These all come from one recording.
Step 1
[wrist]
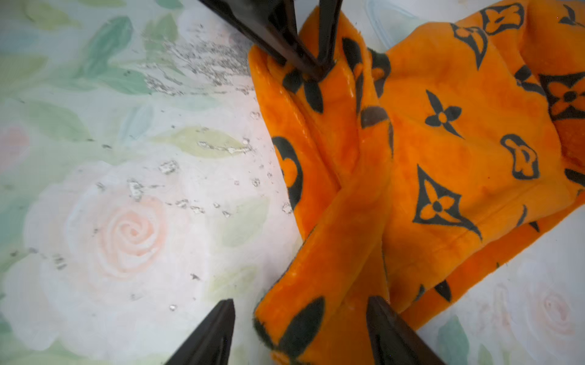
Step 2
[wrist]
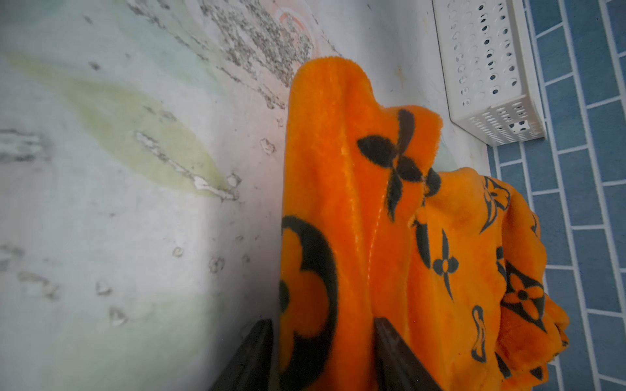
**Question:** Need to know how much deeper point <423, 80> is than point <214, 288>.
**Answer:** 17.6 centimeters.

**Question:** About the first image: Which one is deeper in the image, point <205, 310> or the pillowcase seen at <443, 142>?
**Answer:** The pillowcase seen at <443, 142>.

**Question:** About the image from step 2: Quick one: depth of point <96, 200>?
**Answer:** 7.1 centimeters.

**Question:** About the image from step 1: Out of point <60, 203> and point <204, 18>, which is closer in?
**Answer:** Point <60, 203>.

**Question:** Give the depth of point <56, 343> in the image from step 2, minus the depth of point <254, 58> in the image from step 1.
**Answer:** -10.8 centimeters.

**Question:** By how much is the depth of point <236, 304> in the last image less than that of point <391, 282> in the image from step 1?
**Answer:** 4.6 centimeters.

